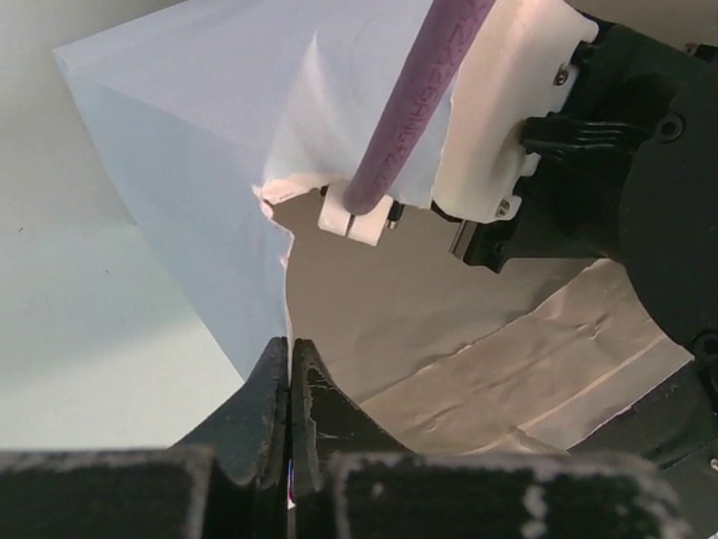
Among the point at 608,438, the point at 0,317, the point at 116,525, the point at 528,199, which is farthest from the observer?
the point at 608,438

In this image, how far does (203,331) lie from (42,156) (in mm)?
148

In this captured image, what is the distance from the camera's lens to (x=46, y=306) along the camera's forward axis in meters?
0.311

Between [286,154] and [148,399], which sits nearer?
[286,154]

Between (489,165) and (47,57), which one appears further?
(47,57)

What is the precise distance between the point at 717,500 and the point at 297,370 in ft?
1.512

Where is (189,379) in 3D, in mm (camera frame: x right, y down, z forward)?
(-104, 67, 332)

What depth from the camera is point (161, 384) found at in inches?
12.78

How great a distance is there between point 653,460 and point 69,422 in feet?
1.356

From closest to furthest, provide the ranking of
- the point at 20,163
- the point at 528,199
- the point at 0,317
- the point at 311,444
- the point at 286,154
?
the point at 311,444 → the point at 286,154 → the point at 528,199 → the point at 0,317 → the point at 20,163

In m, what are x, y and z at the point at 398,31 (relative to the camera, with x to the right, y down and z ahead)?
(0.009, -0.054, 0.131)

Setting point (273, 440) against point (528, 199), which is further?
point (528, 199)

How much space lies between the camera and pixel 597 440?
0.426 m

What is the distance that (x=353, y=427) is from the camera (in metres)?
0.087

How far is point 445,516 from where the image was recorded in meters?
0.031

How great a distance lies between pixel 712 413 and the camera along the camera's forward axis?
46.9cm

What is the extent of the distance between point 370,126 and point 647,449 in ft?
1.336

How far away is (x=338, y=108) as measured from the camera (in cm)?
13.7

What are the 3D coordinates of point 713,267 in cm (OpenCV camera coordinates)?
(5.5, 0.0, 9.3)

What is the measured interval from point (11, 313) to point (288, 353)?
0.836 ft

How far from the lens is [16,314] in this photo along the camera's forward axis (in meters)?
0.303

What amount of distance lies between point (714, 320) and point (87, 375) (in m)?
0.310

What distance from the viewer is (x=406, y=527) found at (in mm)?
31
